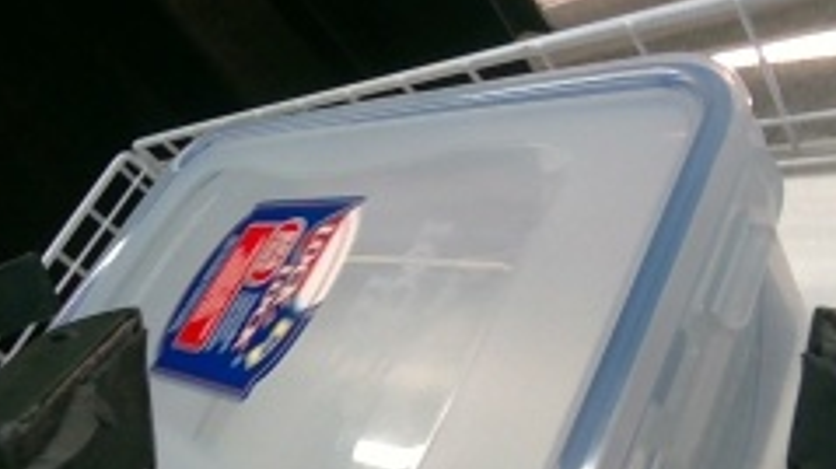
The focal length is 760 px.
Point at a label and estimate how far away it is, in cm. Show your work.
Position in the image: (264, 281)
Edges: (198, 380), (318, 200)
Size in pixels = sqrt((318 - 198)^2 + (380 - 200)^2) = 216 px
Physical size ≈ 5.1 cm
Depth = focal length * physical size / size in pixels = 760 * 5.1 / 216 = 17.9 cm
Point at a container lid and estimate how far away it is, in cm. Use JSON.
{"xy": [393, 260], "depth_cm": 15.2}
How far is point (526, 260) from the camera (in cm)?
13.1
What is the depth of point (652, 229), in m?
0.118
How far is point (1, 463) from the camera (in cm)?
6.3
